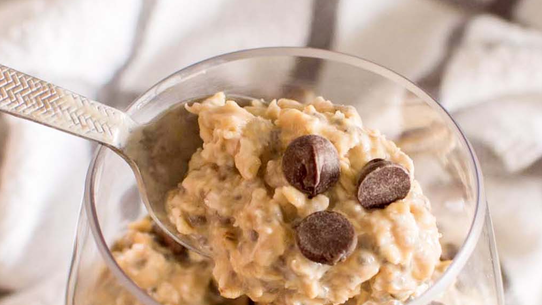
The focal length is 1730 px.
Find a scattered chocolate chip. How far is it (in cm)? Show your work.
Position in the image: (311, 164)
Edges: (304, 135), (319, 194)
Size in the image = sqrt((319 - 304)**2 + (194 - 135)**2) = 61 px
True size ~ 1.0 cm
Depth = focal length * true size / size in the image = 1730 * 1.0 / 61 = 28.4 cm
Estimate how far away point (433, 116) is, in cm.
33.0
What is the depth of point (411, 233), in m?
0.30
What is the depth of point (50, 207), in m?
0.41
